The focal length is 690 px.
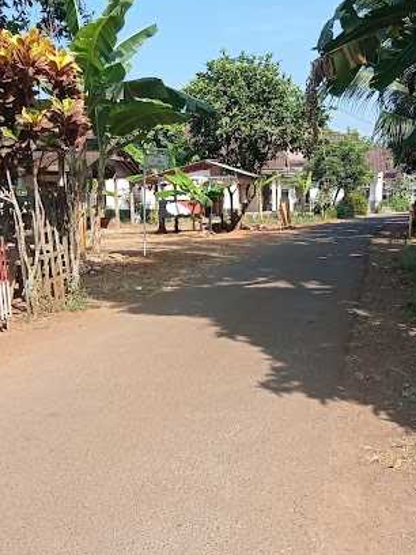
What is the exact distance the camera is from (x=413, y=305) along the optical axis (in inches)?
405

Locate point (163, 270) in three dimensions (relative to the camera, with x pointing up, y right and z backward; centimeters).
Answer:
(17, -104, -1662)

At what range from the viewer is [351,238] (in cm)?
2714

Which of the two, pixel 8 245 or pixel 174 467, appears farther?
pixel 8 245

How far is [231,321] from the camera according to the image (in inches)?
384

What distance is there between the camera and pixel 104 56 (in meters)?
12.4

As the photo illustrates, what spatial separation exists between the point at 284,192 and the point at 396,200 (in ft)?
84.7

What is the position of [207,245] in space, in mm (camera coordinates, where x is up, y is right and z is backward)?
(1084, -11, -23993)

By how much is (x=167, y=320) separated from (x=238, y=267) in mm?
7095

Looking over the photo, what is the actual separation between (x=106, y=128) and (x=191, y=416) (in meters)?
9.24

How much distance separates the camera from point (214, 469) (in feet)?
14.8

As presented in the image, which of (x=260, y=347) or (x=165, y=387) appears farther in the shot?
(x=260, y=347)

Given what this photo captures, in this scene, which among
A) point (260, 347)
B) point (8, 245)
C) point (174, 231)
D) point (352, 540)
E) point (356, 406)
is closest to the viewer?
point (352, 540)

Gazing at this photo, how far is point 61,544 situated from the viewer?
361 centimetres

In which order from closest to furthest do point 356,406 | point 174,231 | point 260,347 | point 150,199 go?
point 356,406, point 260,347, point 174,231, point 150,199

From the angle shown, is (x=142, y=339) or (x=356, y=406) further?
(x=142, y=339)

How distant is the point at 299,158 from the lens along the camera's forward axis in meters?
63.7

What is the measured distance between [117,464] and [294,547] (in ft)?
5.09

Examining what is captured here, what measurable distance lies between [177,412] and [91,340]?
3.26 meters

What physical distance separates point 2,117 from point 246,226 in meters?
25.0

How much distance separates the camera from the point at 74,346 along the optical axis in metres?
8.47

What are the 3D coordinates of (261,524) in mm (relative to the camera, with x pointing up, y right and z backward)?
(-1370, 297, -3769)

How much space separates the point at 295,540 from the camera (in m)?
3.58
